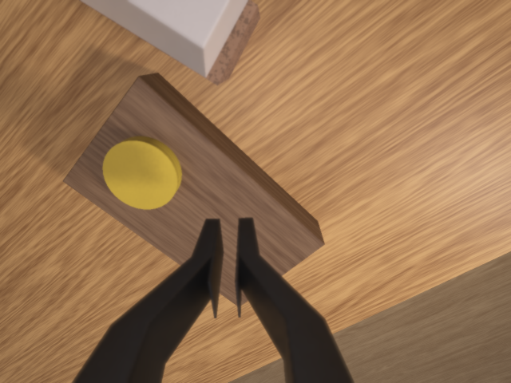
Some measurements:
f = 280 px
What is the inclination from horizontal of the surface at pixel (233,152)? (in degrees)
90
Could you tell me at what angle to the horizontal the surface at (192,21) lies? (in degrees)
21
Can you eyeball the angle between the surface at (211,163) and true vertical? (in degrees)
90
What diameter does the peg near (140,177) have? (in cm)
4
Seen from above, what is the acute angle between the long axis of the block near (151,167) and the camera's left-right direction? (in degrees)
44
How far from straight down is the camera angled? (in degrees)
26
